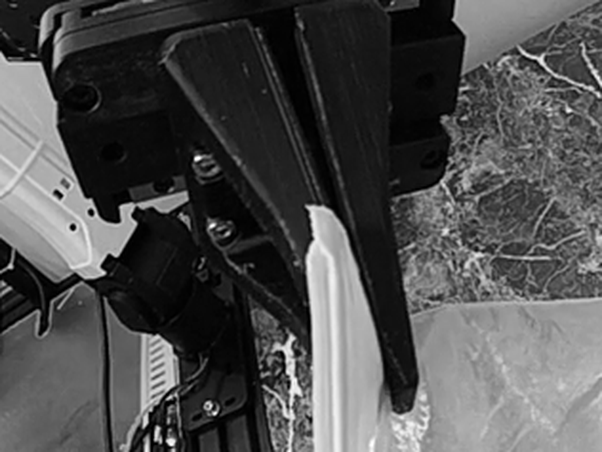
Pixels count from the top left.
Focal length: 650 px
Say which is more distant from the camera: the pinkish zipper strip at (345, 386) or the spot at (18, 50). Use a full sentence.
In terms of distance to the camera, between the pinkish zipper strip at (345, 386) and the spot at (18, 50) the larger belongs to the spot at (18, 50).
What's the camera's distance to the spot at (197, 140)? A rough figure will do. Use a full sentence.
From where the picture was taken, the spot at (197, 140) is about 0.13 m away.
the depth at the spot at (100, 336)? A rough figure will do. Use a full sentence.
The z-distance from the camera to the spot at (100, 336) is 0.70 m.
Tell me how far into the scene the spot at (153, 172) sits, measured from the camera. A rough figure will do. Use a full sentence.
The depth at the spot at (153, 172) is 0.16 m.
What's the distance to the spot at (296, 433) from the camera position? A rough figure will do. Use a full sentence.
Seen from the camera, the spot at (296, 433) lies at a depth of 0.49 m.
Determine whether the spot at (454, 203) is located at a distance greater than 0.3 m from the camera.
Yes.
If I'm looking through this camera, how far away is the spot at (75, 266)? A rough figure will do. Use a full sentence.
The distance between the camera and the spot at (75, 266) comes out to 0.49 m.
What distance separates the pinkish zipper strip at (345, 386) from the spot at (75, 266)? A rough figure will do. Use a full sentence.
distance from the pinkish zipper strip at (345, 386) to the spot at (75, 266) is roughly 0.43 m
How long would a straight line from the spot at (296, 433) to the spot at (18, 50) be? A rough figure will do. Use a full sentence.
The segment joining the spot at (296, 433) and the spot at (18, 50) has a length of 0.35 m.
